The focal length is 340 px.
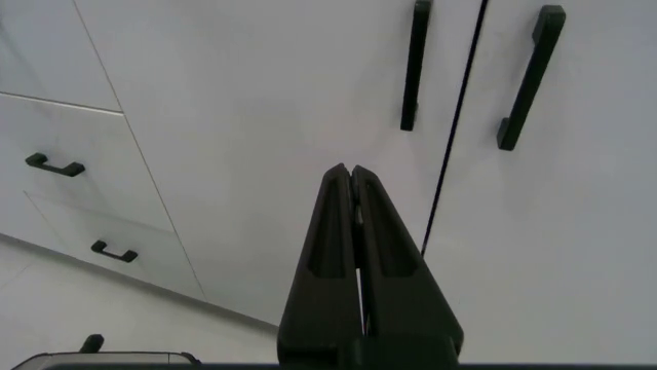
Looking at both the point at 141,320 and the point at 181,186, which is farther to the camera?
the point at 141,320

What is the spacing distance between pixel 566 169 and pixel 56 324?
1.00 meters

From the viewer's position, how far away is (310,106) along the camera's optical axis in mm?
302

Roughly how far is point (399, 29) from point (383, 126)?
7.7 centimetres

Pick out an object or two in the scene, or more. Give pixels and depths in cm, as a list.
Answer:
- cabinet doors (257, 103): 32.6 cm

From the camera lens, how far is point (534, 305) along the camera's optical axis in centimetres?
34.0

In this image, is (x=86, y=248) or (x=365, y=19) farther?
(x=86, y=248)

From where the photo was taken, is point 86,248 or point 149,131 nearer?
point 149,131

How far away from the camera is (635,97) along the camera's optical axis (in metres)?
0.20

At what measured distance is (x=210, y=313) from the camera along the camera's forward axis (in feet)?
2.50

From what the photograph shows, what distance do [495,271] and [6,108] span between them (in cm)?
69.4

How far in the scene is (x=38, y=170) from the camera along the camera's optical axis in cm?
57.6

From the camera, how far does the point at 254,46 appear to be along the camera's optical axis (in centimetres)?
29.1

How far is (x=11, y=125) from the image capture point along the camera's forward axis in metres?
0.52

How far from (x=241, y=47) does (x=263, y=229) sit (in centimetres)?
23.8

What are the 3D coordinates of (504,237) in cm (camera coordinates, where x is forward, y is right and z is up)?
(30.3, 15.5, -4.5)

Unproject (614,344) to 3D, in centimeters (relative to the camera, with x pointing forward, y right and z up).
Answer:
(33.3, 27.8, -15.4)

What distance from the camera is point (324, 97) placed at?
289 mm
